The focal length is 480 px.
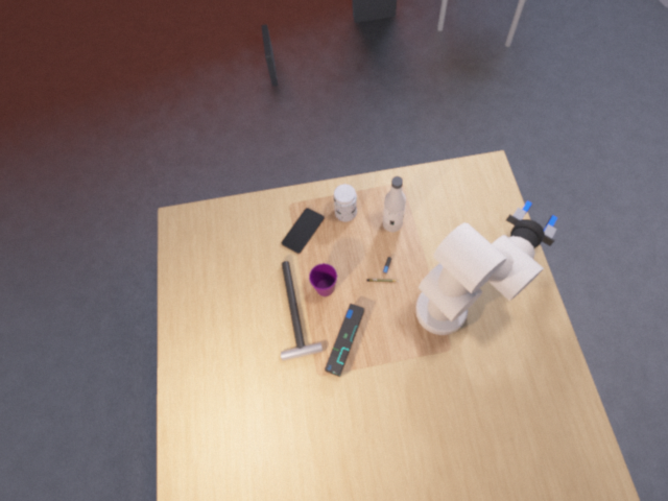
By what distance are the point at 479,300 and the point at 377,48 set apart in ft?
5.981

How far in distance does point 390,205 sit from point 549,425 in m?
0.686

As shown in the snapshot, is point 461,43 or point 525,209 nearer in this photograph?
point 525,209

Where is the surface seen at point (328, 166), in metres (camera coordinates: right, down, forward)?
(-0.028, -0.409, 2.320)

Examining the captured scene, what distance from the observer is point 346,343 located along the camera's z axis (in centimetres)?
126.2

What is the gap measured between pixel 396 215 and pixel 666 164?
1.647 metres

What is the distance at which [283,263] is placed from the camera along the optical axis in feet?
4.548

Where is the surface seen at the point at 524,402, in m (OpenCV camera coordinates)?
(0.483, 0.385, 1.208)

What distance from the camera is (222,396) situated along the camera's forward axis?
4.132 feet

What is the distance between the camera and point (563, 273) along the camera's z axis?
201.2 centimetres

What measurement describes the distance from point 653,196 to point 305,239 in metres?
1.695

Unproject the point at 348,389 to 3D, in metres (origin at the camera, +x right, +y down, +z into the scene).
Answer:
(0.037, 0.365, 1.247)

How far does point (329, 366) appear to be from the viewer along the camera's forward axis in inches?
48.78

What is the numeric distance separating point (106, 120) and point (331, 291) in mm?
1880

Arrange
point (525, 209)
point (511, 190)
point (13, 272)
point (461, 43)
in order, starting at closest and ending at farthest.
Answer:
1. point (525, 209)
2. point (511, 190)
3. point (13, 272)
4. point (461, 43)

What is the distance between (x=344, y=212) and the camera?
140.3 centimetres

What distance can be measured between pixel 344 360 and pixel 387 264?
0.307 meters

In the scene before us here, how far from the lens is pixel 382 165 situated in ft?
7.556

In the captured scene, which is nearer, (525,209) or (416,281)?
(525,209)

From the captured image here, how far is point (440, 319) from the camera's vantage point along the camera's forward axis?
126.6cm

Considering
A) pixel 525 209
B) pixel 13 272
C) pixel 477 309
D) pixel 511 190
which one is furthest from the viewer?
pixel 13 272

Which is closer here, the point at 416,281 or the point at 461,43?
the point at 416,281

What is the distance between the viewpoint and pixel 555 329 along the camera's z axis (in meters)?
1.282
